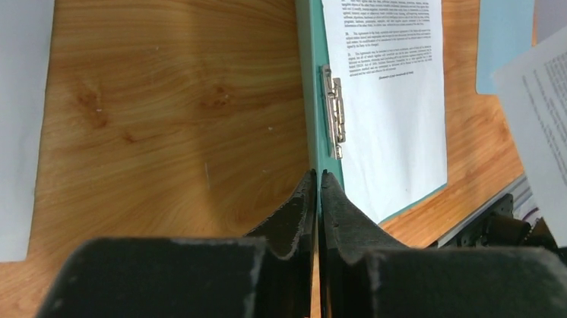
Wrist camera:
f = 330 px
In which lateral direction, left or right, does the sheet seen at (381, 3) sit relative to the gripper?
Right, no doubt.
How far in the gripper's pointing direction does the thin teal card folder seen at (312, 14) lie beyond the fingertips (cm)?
Around 21.0 centimetres to go.
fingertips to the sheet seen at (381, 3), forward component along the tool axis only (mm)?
Something like 281 millimetres.
